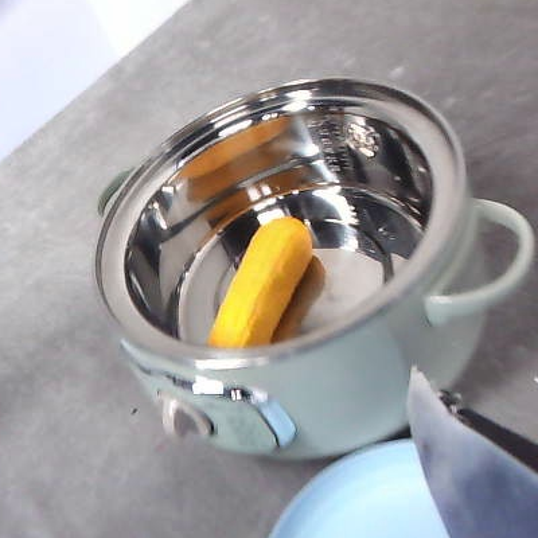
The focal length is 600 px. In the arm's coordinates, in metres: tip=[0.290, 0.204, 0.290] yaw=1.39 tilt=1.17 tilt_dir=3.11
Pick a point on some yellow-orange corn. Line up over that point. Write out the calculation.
Yellow-orange corn: pixel (264, 284)
Going straight down, the gripper lands: below the picture
Offset right in the picture ≈ -0.019 m
Offset up in the picture ≈ 0.212 m
Picture right, in the arm's axes = (cos(yaw), sin(yaw)) = (cos(1.39), sin(1.39)) = (0.180, 0.984)
Picture up, in the arm's axes = (-sin(yaw), cos(yaw)) = (-0.984, 0.180)
Move = offset right × picture right + offset up × picture up = -0.019 × (0.180, 0.984) + 0.212 × (-0.984, 0.180) = (-0.212, 0.019) m
Target = tip + move = (0.290, 0.204) + (-0.212, 0.019) = (0.078, 0.223) m
Distance to move = √((-0.212)² + 0.019²) = 0.213 m
Lined up before moving (within 0.02 m)? 0.213 ≥ 0.02, so no
